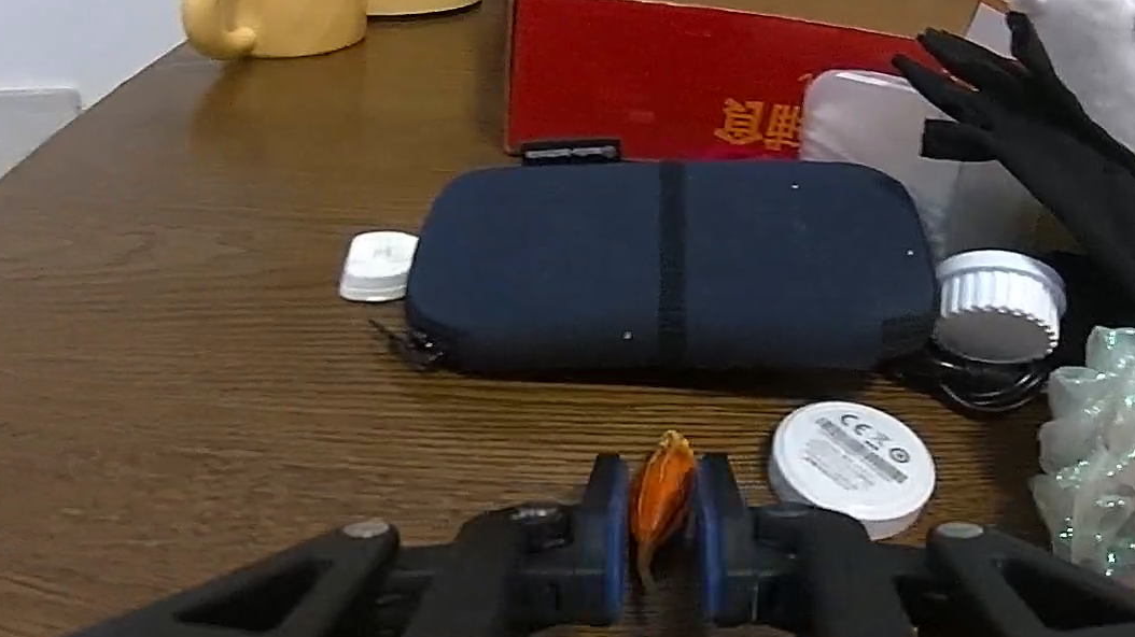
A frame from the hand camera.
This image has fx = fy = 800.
1. Is it accurate to tell a viewer of this photo that the small white cap located at [375, 272] sits on the right side of the navy zip pouch?
no
2. Which edge of the photo, left or right, is the small white cap located at [375, 272] farther from?
right
